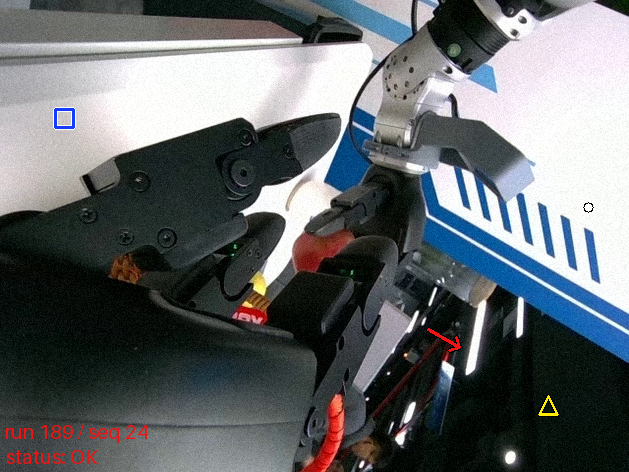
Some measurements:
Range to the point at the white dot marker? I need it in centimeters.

94.1 centimetres

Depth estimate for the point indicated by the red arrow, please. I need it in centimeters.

469.7 centimetres

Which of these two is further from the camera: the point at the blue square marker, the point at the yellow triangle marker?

The point at the yellow triangle marker

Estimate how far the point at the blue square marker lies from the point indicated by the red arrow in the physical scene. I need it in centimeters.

505.8 centimetres

